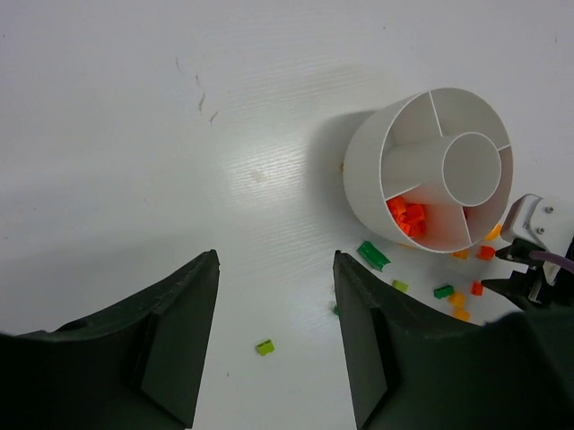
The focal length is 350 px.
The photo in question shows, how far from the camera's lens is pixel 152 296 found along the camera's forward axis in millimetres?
94

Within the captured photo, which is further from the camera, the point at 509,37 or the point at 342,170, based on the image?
the point at 509,37

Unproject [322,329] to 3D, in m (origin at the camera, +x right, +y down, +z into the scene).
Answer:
(0.035, 0.126, 0.389)

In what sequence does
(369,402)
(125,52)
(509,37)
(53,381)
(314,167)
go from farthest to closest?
(509,37)
(314,167)
(125,52)
(369,402)
(53,381)

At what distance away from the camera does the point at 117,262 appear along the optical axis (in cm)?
32.1

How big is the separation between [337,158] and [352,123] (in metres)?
0.042

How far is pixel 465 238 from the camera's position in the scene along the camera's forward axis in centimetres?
32.7

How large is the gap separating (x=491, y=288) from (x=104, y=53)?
0.478m

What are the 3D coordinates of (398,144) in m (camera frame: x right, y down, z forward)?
(0.113, -0.074, 0.366)

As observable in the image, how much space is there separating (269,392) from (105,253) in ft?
0.726

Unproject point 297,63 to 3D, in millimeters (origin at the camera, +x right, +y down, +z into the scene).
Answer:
(7, -156, 359)

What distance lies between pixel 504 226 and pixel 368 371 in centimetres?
27.8

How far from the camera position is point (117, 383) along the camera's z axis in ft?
0.212

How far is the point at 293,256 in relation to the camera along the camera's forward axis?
37.3cm

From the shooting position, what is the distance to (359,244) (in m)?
0.395

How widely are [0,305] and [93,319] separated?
30.1 centimetres

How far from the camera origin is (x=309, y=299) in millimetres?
382

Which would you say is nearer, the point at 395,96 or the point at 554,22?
the point at 395,96

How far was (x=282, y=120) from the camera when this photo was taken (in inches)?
14.13

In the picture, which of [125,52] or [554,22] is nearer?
[125,52]

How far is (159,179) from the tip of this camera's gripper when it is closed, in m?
0.218

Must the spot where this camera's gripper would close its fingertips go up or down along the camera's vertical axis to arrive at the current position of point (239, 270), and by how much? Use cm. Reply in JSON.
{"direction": "down", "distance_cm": 3.8}

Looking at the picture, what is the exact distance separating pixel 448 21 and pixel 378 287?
0.430 metres

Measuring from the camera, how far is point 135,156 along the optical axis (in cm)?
32.0

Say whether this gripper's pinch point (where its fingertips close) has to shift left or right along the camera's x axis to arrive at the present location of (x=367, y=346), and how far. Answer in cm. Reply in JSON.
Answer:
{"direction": "right", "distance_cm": 2.6}

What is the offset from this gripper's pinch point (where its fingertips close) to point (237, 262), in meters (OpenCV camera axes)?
(-0.047, 0.029, 0.205)

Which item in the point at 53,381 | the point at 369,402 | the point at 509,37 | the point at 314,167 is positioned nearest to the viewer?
the point at 53,381
